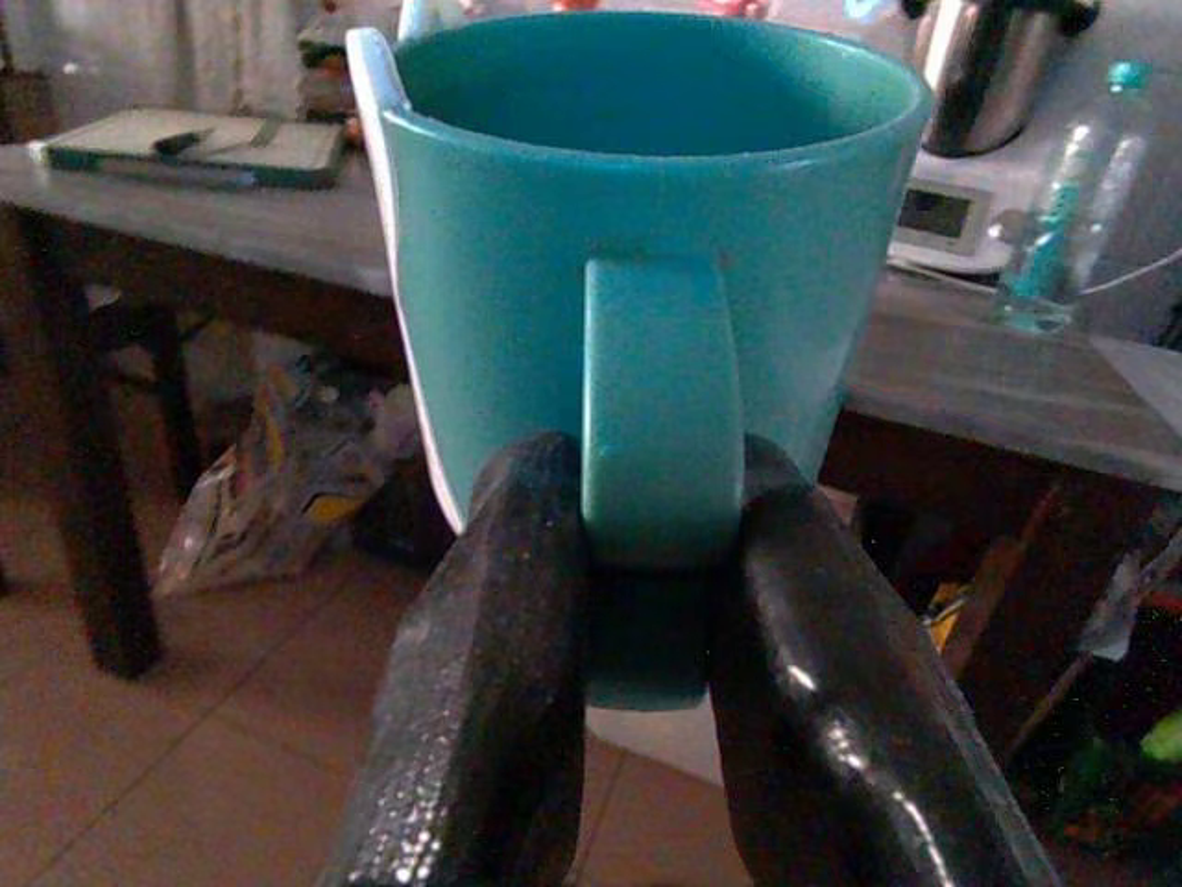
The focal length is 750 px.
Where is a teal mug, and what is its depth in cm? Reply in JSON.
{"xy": [638, 204], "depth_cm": 8.0}
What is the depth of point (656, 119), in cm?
15.9
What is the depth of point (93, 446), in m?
0.87
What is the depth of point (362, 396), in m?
1.23
